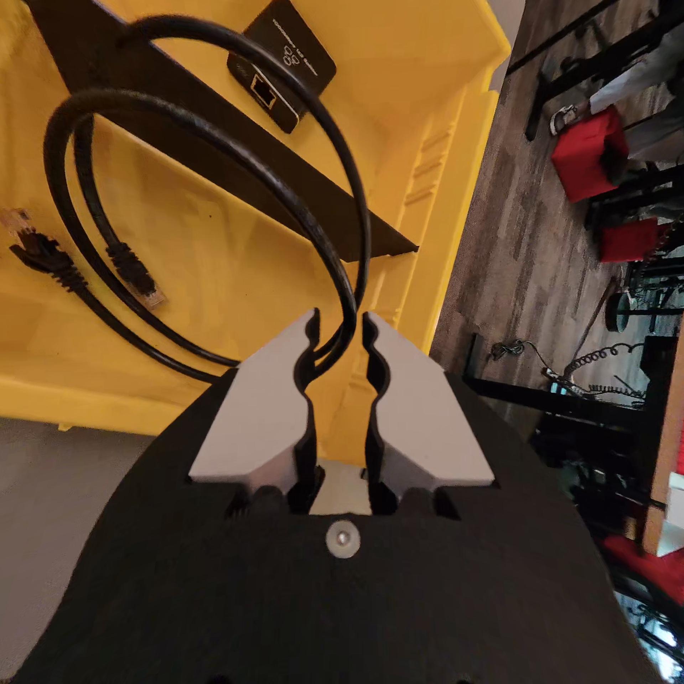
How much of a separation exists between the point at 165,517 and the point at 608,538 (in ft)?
6.837

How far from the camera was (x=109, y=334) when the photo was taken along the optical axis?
0.546 feet

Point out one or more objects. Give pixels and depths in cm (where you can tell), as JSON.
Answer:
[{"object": "looped black cord", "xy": [111, 94]}, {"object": "small black switch", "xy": [308, 63], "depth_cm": 19.9}, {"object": "black divider", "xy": [207, 159], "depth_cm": 16.4}, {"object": "yellow bin", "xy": [425, 185], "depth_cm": 20.3}]

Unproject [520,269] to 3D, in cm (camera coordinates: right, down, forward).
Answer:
(111.5, -45.3, 179.5)

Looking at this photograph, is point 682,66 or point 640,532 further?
point 682,66

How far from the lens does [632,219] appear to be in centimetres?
259.8

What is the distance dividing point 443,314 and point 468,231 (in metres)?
0.470

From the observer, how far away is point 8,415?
11.2 cm

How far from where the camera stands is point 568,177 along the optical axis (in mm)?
1954

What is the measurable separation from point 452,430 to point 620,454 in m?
2.381

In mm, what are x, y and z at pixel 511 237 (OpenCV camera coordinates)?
(1017, -629, 1719)

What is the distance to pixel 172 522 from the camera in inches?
2.17

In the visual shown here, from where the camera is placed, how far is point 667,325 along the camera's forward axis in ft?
12.953

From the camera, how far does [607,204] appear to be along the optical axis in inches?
92.77

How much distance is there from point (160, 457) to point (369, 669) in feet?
0.186

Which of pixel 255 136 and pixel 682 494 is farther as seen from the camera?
pixel 682 494

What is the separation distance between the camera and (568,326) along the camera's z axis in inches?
88.57

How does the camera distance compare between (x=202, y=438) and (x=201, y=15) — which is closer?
(x=202, y=438)
